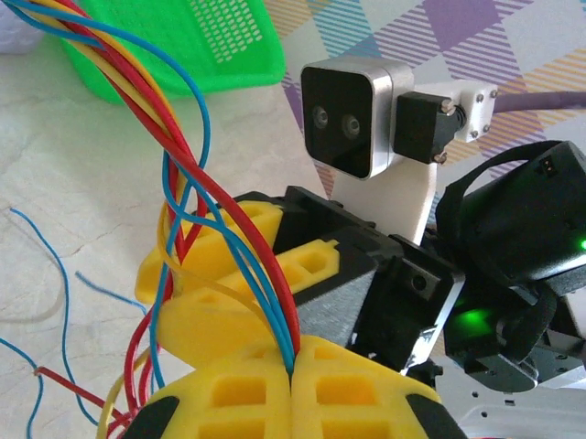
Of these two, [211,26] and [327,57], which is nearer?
[211,26]

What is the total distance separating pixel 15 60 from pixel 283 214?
0.28 m

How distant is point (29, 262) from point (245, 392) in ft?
0.83

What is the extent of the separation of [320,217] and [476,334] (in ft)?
0.34

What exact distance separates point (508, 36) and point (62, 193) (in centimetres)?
62.7

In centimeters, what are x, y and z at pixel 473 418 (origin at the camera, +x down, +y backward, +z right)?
(19.3, -34.7, 18.2)

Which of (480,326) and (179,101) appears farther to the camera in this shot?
(179,101)

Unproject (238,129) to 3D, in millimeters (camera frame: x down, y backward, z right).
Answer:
(-128, -502, -69)

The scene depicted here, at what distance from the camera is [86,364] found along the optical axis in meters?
0.26

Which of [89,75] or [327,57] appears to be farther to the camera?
[327,57]

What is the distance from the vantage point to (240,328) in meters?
0.10

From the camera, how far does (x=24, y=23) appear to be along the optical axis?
25.3 cm

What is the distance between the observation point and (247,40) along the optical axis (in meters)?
0.46

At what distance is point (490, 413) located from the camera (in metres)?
0.34

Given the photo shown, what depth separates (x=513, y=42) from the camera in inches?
21.12

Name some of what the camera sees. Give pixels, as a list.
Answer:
- cables (265, 293)

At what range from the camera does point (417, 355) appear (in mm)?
138

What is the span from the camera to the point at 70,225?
28.4 cm
